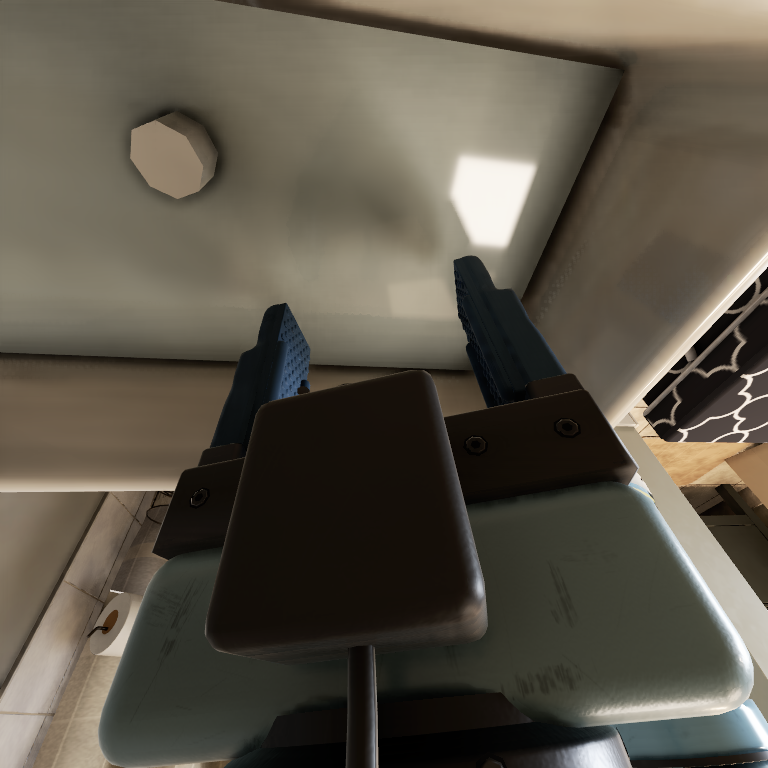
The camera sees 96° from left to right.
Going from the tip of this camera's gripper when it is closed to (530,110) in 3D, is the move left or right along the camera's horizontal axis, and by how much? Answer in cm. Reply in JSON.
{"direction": "right", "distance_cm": 6.1}

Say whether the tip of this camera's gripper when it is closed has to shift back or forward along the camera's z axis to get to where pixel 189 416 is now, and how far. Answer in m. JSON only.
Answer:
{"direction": "forward", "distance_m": 0.034}

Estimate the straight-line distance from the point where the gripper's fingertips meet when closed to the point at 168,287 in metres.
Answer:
0.110

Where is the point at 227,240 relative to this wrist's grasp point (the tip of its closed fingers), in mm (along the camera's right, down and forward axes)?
(-70, -34, 7)

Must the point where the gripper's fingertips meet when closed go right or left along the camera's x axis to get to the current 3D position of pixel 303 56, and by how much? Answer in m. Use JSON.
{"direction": "left", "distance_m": 0.024}

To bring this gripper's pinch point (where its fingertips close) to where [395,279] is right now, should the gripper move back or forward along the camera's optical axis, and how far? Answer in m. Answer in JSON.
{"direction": "forward", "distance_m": 0.028}

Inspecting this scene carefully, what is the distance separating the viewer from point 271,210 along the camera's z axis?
6.06 inches

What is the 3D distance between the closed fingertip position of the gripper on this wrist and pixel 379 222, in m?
0.042

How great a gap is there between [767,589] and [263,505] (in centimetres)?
237.3

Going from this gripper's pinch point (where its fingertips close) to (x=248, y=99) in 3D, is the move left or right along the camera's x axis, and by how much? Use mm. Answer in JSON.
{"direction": "left", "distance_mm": 46}

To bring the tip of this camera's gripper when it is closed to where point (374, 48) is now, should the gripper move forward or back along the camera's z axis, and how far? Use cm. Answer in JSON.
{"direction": "back", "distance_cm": 3.5}

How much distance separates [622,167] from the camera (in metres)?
0.143

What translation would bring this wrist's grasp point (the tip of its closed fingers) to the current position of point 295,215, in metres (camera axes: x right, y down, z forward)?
(-0.036, -0.043, 0.002)

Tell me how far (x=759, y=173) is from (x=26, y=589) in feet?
3.422

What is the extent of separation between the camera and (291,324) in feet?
0.488

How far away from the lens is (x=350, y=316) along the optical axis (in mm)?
197

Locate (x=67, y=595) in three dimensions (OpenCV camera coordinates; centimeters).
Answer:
(-67.2, 44.9, 72.9)

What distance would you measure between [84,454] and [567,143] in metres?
0.262

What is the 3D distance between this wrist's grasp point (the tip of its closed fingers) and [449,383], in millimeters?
95

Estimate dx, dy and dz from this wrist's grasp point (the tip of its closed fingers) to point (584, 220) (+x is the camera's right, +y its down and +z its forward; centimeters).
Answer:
(9.9, -4.4, 0.9)
